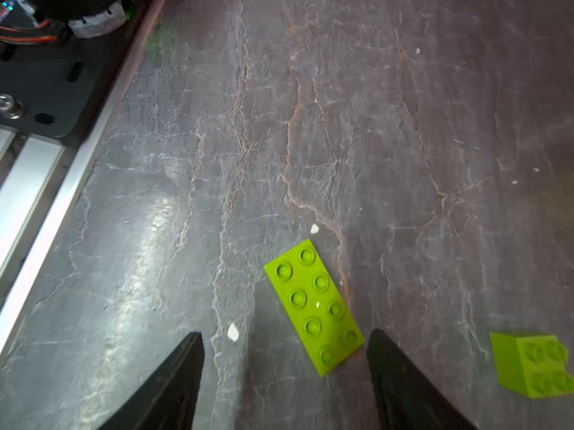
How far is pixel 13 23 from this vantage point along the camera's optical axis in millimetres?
144

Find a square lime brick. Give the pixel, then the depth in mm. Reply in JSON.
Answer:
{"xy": [534, 365], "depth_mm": 154}

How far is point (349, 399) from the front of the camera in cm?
15.0

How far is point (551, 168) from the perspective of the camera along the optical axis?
219mm

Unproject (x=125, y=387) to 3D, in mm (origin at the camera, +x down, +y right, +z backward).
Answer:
(87, -88, -131)

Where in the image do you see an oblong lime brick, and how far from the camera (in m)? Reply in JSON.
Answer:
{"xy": [314, 307], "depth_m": 0.138}

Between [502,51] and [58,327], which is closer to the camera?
[58,327]

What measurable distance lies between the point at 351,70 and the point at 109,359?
9.93 inches

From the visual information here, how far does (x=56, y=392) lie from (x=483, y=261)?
281 millimetres

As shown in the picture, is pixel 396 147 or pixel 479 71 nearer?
pixel 396 147

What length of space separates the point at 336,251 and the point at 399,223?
54 mm

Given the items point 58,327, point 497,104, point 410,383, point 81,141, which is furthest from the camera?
point 497,104

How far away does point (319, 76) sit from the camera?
0.20 m

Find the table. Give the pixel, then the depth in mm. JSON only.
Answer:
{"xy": [426, 148], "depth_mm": 200}

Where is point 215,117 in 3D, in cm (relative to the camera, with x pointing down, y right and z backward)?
(-6.6, -5.2, -17.3)

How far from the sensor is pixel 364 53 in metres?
0.21

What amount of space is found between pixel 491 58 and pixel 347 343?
0.938ft

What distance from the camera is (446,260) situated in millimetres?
181

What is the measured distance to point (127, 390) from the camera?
0.13 meters

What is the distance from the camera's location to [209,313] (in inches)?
5.74
